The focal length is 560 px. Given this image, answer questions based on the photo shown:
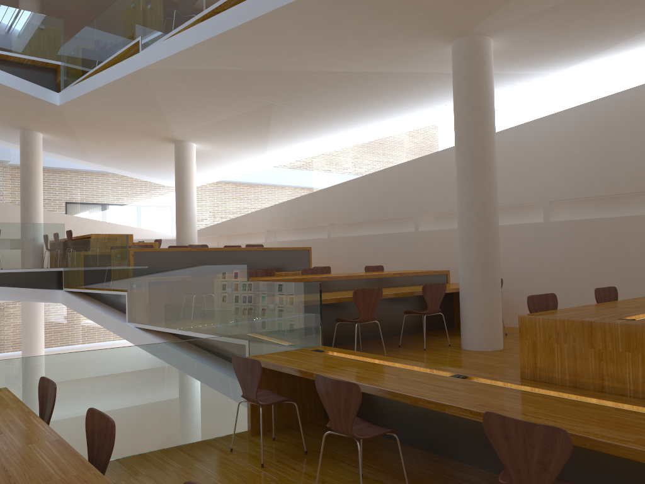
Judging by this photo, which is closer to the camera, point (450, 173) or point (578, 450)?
point (578, 450)

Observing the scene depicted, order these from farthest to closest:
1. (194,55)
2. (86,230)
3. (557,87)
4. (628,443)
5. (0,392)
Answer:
1. (86,230)
2. (557,87)
3. (194,55)
4. (0,392)
5. (628,443)

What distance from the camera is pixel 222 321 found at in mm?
6001

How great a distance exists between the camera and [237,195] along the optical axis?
44.2ft

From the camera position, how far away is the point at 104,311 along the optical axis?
836 centimetres

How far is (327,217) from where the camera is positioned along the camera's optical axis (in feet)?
34.8

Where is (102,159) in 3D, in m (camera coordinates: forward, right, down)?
(13.85, -5.44, -2.04)

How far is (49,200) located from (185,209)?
4.74 metres

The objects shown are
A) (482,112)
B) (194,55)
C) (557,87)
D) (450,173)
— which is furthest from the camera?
(450,173)

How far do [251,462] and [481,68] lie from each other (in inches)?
173

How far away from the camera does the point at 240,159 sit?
41.4 ft

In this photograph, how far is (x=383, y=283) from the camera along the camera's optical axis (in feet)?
22.6

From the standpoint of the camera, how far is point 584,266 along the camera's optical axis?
22.2ft

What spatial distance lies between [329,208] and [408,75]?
3790mm

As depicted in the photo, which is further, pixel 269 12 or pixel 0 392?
pixel 269 12

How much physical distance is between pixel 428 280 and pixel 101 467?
5.57 metres

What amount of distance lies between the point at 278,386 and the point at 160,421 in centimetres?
94

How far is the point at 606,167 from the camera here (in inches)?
258

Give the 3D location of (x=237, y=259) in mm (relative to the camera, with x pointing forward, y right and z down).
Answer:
(8846, -1352, 284)

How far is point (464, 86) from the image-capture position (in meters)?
5.83

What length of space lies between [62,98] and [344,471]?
8511mm

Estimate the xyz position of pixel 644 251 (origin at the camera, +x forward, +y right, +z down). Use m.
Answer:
(6.23, 3.59, 0.10)

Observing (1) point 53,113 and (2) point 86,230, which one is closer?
(1) point 53,113
